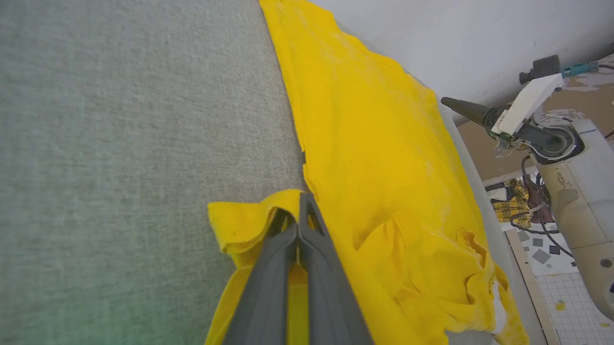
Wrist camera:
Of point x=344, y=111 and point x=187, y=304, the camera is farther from point x=344, y=111.
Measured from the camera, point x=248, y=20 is seventeen centimetres away.
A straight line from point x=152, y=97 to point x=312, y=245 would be nine centimetres long.
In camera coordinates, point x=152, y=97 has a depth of ten centimetres.
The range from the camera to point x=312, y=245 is seven centimetres.
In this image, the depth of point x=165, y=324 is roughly eight centimetres.
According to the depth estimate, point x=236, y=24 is sixteen centimetres from the camera.
